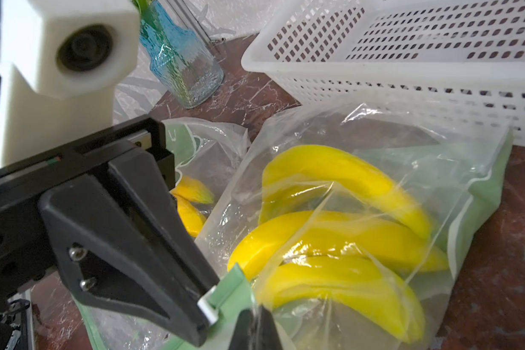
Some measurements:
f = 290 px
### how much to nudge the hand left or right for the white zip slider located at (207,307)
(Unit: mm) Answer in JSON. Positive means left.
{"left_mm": 18}

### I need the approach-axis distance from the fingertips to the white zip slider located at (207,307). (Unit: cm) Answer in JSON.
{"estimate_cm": 1.2}

